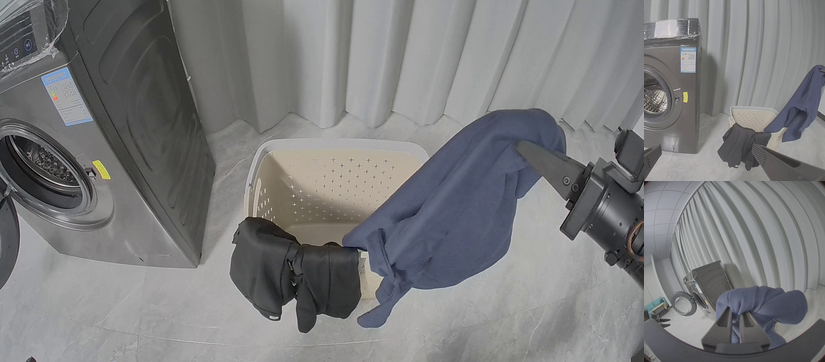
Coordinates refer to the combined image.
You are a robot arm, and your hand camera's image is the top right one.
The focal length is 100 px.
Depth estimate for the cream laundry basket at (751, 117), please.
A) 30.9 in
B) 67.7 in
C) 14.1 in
A

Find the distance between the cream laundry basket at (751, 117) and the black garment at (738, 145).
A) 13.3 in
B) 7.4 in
A

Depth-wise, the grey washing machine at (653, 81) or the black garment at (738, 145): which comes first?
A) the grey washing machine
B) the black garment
B

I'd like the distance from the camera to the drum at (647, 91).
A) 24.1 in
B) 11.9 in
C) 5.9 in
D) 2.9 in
A

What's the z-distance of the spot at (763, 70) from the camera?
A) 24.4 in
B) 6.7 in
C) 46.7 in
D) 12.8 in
C

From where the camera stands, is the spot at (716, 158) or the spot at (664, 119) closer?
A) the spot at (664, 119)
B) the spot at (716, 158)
A

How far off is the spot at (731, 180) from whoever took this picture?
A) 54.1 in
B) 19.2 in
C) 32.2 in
B

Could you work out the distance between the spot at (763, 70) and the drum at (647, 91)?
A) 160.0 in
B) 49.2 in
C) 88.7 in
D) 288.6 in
B

